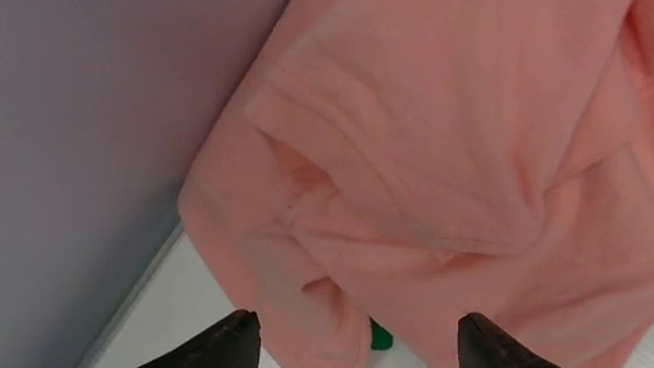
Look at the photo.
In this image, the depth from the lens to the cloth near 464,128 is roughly 197 mm.
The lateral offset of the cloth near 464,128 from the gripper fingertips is 38 mm right.
